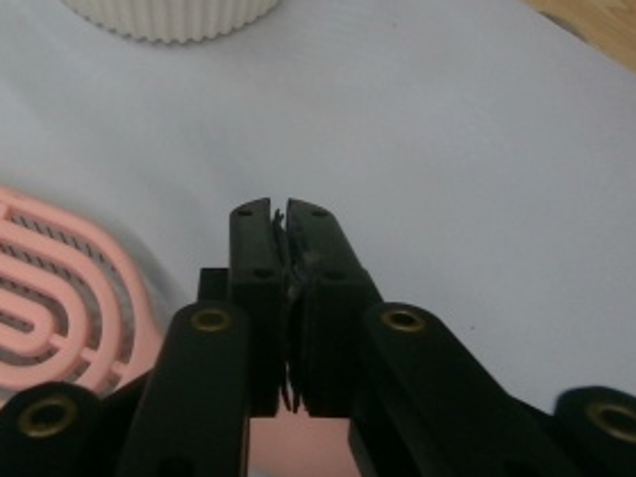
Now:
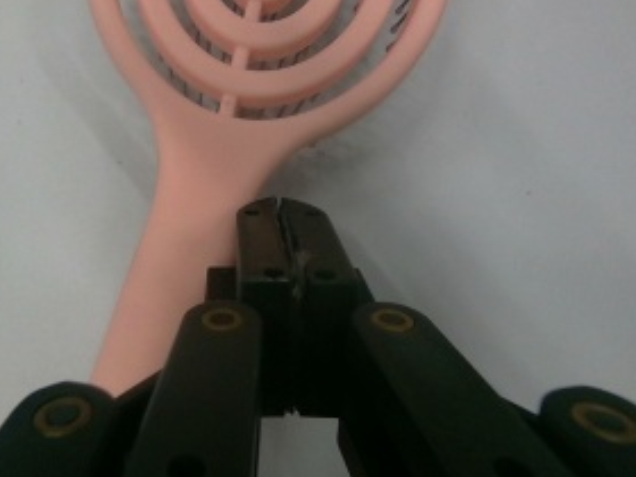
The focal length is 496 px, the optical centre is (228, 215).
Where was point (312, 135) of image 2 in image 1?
hidden
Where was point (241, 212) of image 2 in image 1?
on the gripper
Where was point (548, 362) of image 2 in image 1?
out of view
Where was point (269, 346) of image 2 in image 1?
on the gripper
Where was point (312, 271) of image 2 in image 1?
on the gripper
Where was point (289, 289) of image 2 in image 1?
on the gripper
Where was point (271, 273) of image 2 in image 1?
on the gripper
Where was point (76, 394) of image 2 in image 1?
on the gripper
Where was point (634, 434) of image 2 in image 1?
on the gripper
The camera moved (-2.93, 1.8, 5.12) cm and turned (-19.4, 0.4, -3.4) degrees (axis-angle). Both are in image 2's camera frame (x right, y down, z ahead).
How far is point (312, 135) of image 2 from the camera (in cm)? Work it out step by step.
In image 1: hidden, so can't triangulate
Estimated depth ≈ 9.1 cm
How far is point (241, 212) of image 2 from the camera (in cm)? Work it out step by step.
In image 1: it moves with the camera, so can't triangulate
Estimated depth ≈ 9.0 cm
